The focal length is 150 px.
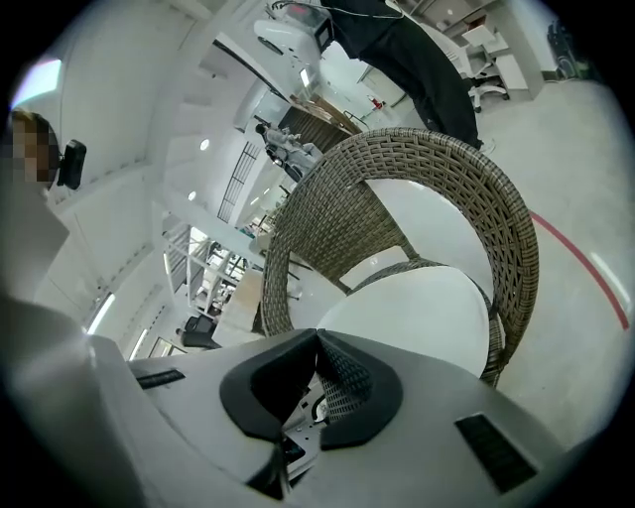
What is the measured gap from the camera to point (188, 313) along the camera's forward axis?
3618 millimetres

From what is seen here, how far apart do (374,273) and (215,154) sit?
7024 mm

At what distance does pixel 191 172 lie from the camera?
14.754 ft

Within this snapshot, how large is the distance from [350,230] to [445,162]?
230 millimetres

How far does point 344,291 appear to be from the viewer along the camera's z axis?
425 millimetres

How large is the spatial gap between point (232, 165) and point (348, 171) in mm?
6831

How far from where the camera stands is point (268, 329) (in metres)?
0.35

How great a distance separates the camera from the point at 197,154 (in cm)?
419.8

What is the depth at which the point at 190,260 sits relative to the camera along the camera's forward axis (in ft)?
5.02

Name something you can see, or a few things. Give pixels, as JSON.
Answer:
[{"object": "cushion", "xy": [417, 317]}]

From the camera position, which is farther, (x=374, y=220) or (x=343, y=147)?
(x=374, y=220)

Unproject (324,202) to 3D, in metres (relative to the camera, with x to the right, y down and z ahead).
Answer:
(0.015, -0.111, 0.312)

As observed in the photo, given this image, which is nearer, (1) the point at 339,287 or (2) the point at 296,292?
(1) the point at 339,287

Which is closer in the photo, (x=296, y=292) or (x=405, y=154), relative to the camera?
(x=405, y=154)

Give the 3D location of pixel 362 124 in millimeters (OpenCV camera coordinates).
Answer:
(1019, -2980, 2716)

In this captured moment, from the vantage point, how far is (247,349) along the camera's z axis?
0.07m

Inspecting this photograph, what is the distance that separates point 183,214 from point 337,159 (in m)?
2.32

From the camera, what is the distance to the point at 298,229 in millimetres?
367
